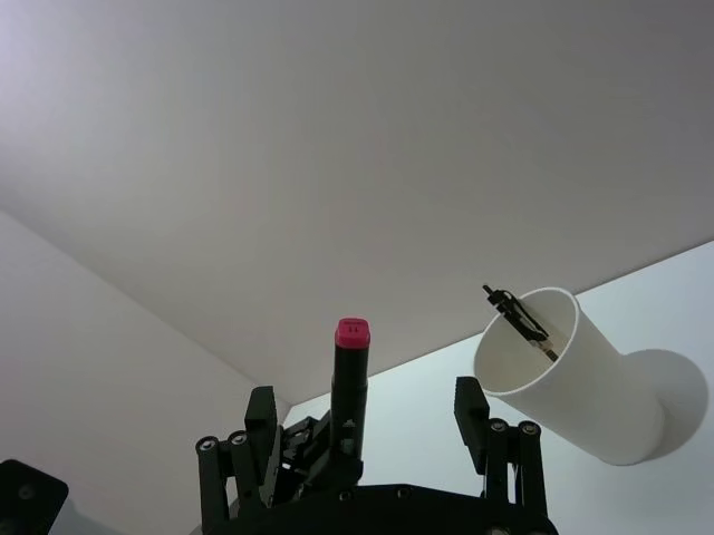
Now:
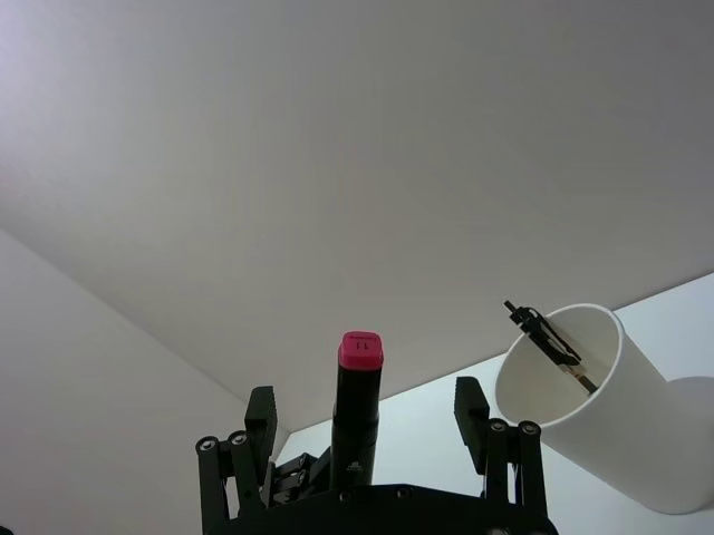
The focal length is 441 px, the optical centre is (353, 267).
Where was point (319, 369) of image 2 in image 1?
[316, 346]
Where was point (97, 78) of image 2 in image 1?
[101, 74]
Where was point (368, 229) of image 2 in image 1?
[361, 216]
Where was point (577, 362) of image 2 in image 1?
[545, 338]
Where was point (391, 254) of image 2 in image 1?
[382, 240]
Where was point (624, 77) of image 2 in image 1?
[590, 85]
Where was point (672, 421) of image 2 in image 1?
[620, 387]
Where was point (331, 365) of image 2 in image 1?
[329, 343]
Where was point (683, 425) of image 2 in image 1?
[630, 390]
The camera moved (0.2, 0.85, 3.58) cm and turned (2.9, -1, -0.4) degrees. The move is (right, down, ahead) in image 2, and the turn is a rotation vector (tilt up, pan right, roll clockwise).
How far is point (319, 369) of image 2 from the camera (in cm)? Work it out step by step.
In image 1: (316, 346)
Lens distortion: small
Corrected for the turn = (316, 346) rotated by (-2.9, 1, 0.4) degrees = (323, 369)
Shift in x = 323 − 319 = 4 px, too small to triangulate
Depth ≈ 72.1 cm
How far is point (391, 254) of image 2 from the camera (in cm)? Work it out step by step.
In image 1: (382, 240)
Lens distortion: small
Corrected for the turn = (382, 240) rotated by (-2.9, 1, 0.4) degrees = (390, 263)
Shift in y = 263 − 254 = 9 px, too small to triangulate
Depth ≈ 47.6 cm
